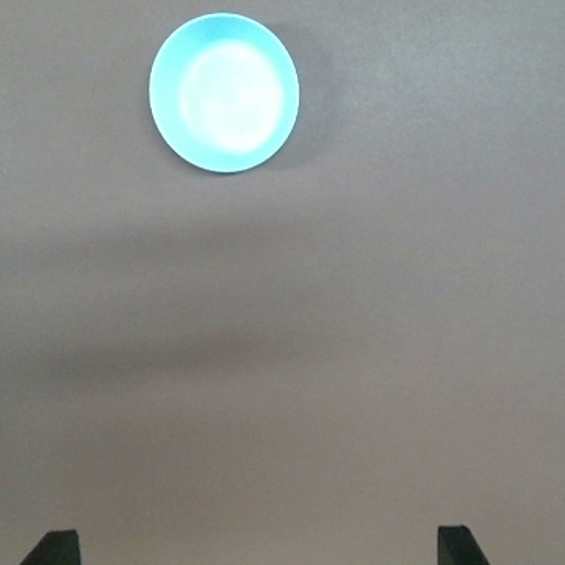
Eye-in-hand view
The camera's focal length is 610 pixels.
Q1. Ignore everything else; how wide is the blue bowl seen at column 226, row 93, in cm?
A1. Around 12.6 cm, I'd say.

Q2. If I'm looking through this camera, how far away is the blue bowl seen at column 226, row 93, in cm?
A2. Depth: 51.7 cm.

